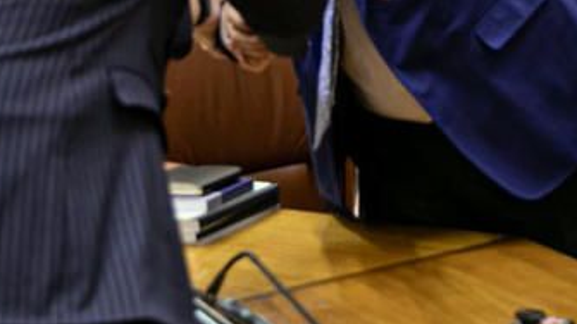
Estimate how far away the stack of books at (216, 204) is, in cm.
259.0
